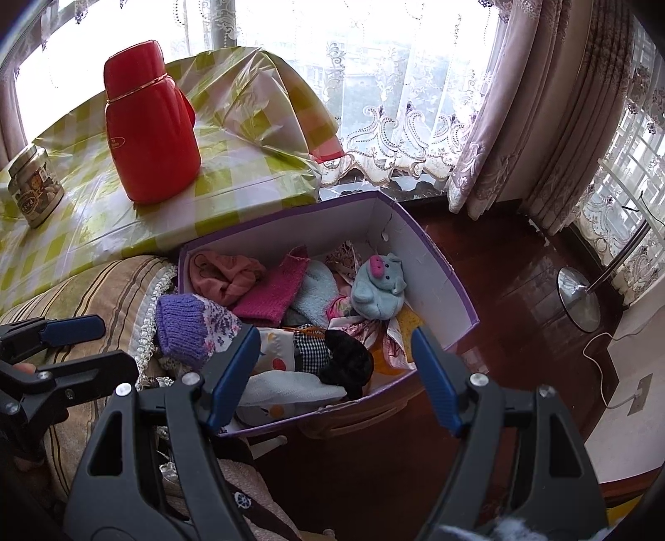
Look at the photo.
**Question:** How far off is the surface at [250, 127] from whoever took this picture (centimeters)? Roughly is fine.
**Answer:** 38 cm

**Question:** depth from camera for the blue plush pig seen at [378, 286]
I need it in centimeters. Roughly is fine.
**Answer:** 35 cm

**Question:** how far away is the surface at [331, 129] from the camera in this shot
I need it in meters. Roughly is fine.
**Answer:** 0.53 m

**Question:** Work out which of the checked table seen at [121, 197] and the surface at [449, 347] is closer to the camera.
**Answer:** the surface at [449, 347]

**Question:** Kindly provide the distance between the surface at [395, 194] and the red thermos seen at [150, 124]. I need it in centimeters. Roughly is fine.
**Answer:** 108 cm

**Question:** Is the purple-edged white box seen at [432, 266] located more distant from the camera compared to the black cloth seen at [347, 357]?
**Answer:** yes

